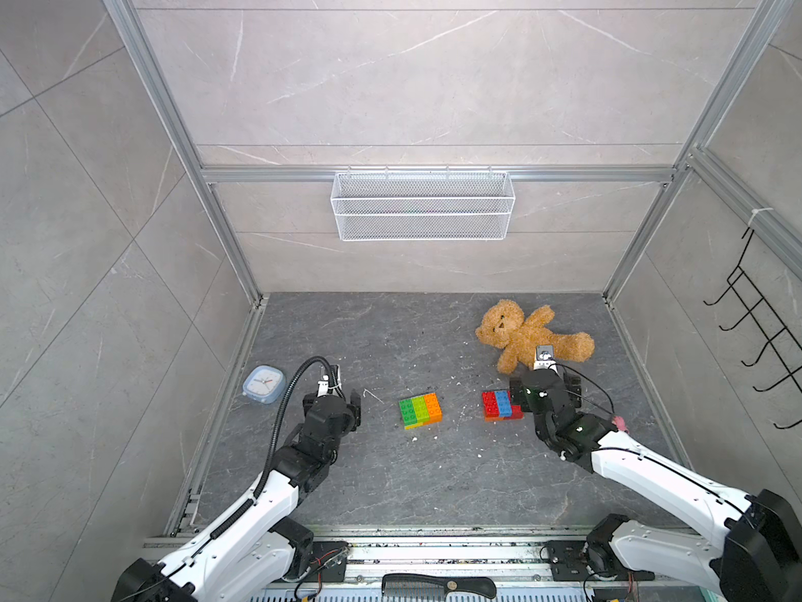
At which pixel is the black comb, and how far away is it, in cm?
(394, 583), 72.3 cm
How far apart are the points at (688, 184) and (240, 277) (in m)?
1.27
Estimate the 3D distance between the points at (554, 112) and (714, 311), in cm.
58.5
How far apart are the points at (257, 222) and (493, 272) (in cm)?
72.5
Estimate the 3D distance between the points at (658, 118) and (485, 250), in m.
0.51
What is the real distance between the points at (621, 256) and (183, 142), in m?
1.23
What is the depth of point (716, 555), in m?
0.48
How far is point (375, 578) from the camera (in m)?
0.74
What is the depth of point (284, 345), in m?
1.10
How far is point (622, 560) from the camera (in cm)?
62.2
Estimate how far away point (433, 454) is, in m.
0.90
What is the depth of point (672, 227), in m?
1.00
